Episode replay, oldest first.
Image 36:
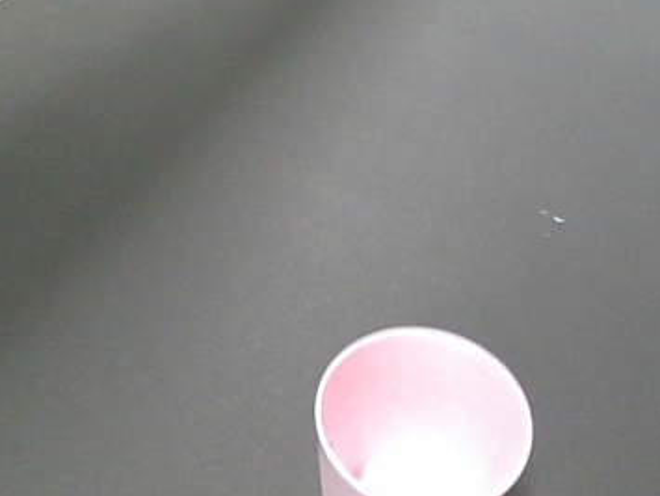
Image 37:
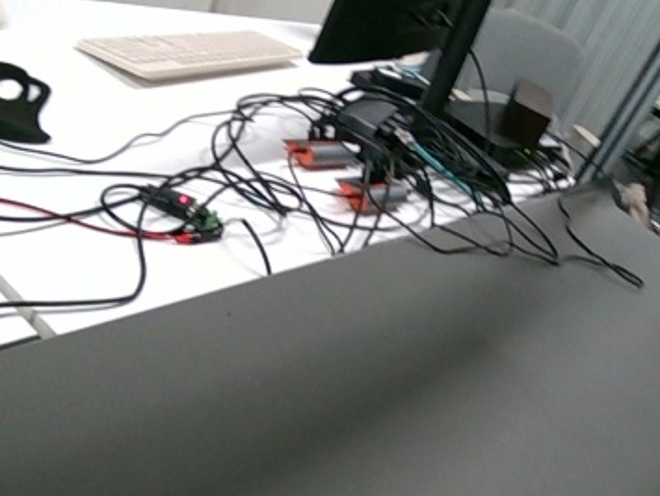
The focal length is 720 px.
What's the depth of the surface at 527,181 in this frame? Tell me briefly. 1.311 m or so.
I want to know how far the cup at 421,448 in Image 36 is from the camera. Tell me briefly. It's 0.307 m away.
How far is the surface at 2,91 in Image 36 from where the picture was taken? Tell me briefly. Its depth is about 0.489 m.
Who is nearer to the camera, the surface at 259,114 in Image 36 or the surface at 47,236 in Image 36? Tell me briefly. The nearer one is the surface at 47,236 in Image 36.
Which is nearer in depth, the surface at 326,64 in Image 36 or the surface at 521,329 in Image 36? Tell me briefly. Closer: the surface at 521,329 in Image 36
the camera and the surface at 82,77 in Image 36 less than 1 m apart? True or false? true
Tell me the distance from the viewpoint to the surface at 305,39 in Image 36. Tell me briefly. Looks like 0.577 m.
